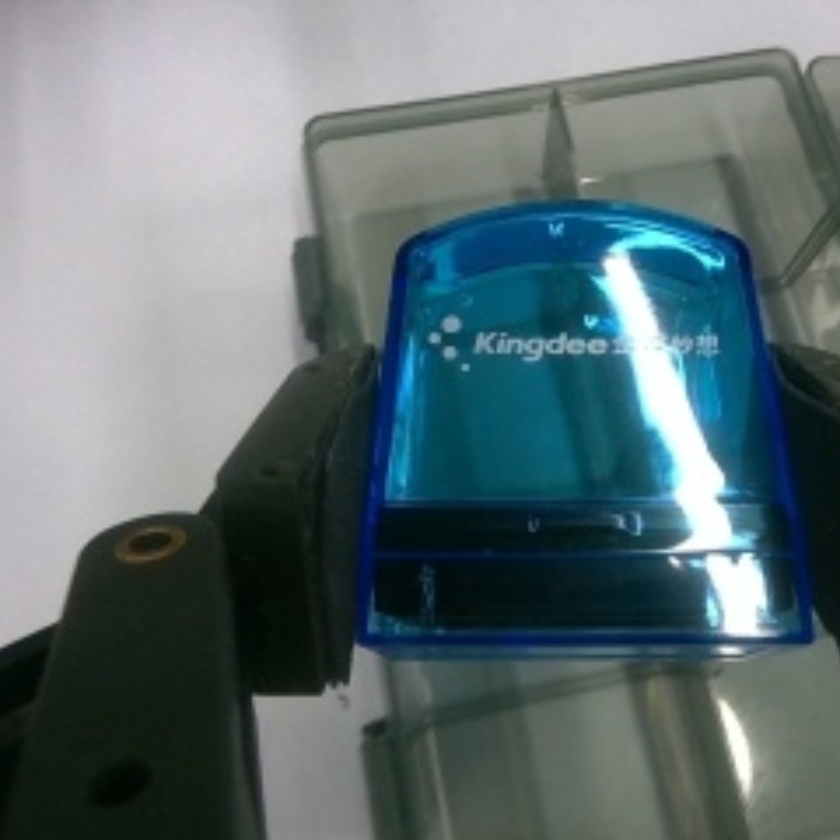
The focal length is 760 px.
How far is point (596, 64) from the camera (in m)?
0.250
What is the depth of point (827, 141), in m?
0.199
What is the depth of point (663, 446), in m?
0.090
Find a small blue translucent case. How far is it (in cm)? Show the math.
Location: (582, 533)
Opposite edges: (586, 204), (586, 652)
Apparent size = 652 - 204 = 448 px
Physical size ≈ 5.4 cm
Depth = focal length · physical size / apparent size = 760 · 5.4 / 448 = 9.2 cm
